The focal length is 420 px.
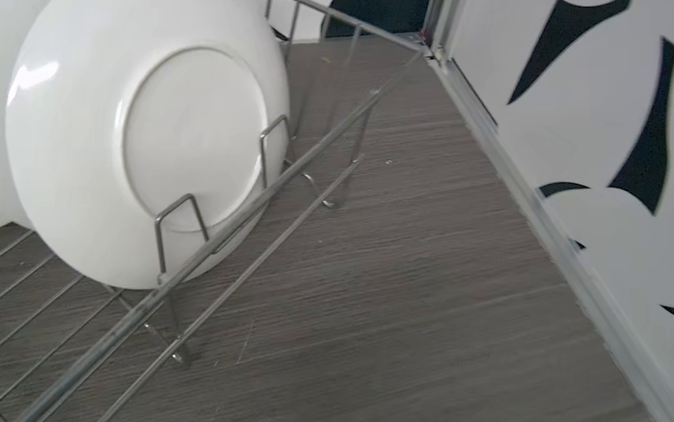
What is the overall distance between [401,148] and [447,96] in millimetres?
97

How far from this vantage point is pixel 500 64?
0.47 metres

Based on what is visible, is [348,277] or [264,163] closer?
[264,163]

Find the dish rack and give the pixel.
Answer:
[63,375]

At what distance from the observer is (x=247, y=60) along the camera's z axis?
25.1 centimetres

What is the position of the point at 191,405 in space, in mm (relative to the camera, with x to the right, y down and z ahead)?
(-84, 105, 240)

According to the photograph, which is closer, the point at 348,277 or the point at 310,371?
the point at 310,371

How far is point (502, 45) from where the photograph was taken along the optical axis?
45.9cm

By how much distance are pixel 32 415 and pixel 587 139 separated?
411 millimetres

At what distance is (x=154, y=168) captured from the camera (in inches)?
8.59

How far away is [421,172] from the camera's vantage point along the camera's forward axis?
0.37 meters

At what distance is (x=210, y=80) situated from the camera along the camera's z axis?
0.761 ft

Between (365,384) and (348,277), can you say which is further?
(348,277)

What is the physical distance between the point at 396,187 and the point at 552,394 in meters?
0.18

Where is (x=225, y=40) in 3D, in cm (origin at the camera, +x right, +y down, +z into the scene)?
(-6.4, -9.1, 23.4)

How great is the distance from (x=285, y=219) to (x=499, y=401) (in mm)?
187

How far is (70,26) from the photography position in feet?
0.59

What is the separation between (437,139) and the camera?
1.309 feet
